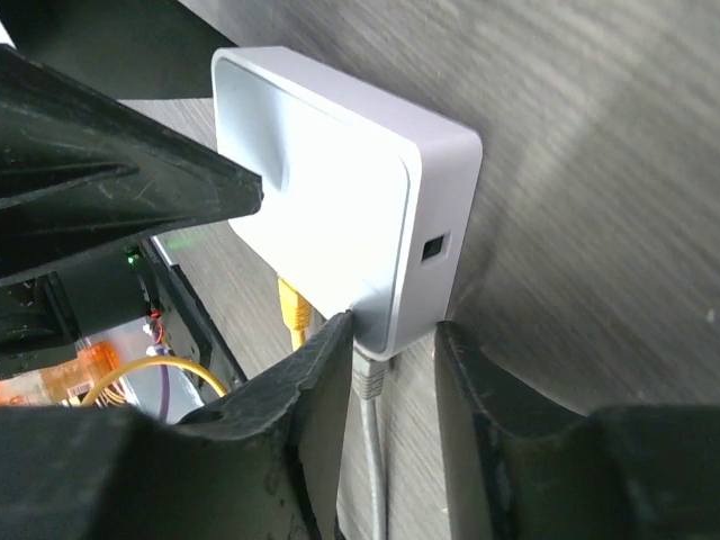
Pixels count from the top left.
In camera coordinates, the surface at <657, 226> has a depth of 9.0 cm.
The distance from the camera to the surface at <603, 116> minus the distance to the surface at <467, 425> comes out to 2.6 cm.
Depth comparison of the surface at <685, 260> and the surface at <279, 245>: the farther is the surface at <279, 245>.
